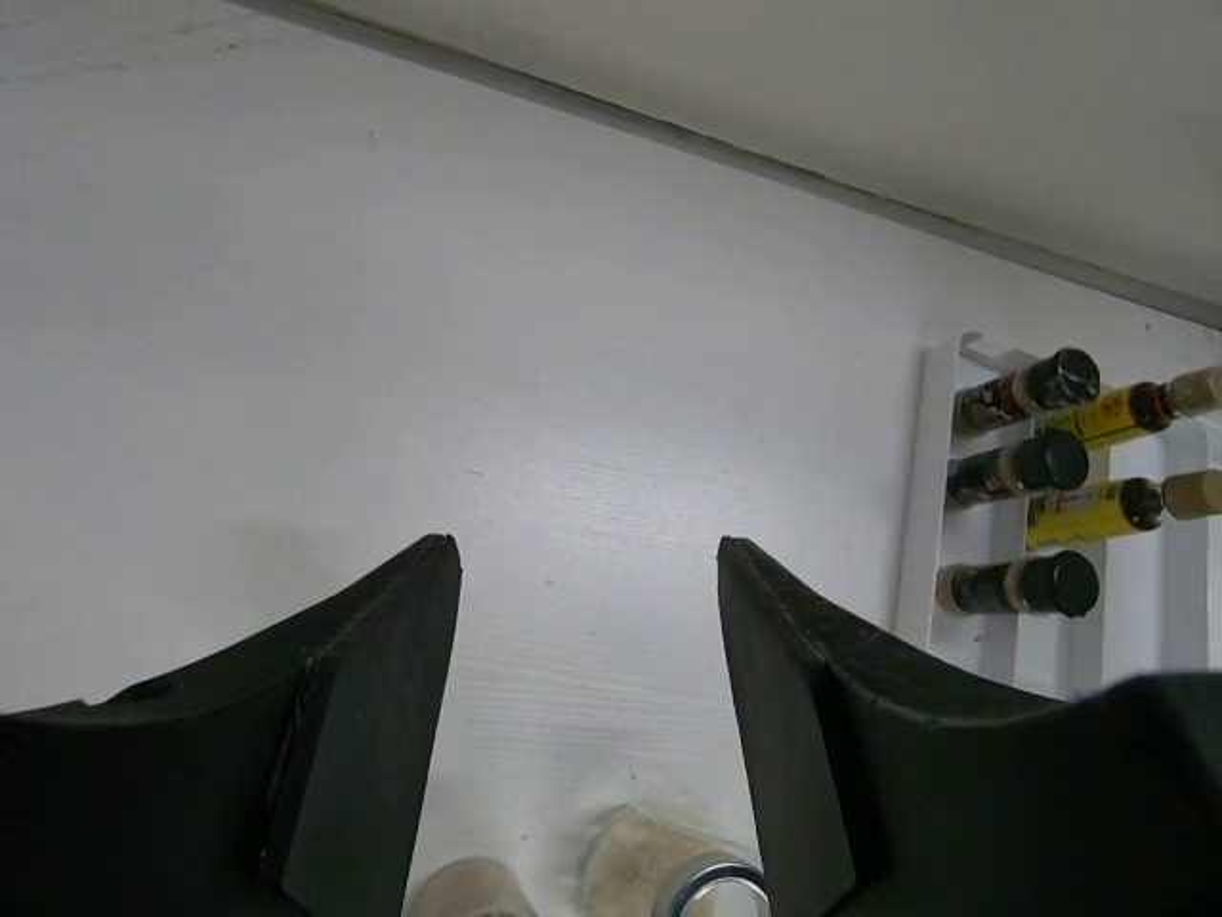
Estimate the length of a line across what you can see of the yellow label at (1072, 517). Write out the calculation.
Physical size ≈ 6.7 cm
Opposite edges: (1028, 527), (1122, 507)
Size in the image = sqrt((1122 - 1028)^2 + (527 - 507)^2) = 96 px
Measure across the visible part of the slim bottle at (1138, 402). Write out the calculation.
Physical size ≈ 3.4 cm
Opposite edges: (1134, 386), (1148, 434)
Size in the image = sqrt((1148 - 1134)^2 + (434 - 386)^2) = 50 px
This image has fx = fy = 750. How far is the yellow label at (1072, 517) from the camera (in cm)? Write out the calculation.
Distance = focal length * physical size / size in the image = 750 * 6.7 / 96 = 52.3 cm
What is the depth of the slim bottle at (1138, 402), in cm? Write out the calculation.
Distance = focal length * physical size / size in the image = 750 * 3.4 / 50 = 51.0 cm
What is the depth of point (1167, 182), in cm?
56.9
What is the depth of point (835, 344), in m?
0.566
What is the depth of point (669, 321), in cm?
52.5
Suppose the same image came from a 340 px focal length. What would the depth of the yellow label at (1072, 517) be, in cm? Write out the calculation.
Distance = focal length * physical size / size in the image = 340 * 6.7 / 96 = 23.7 cm
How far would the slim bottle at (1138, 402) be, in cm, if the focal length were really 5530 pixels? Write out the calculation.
Distance = focal length * physical size / size in the image = 5530 * 3.4 / 50 = 376.0 cm
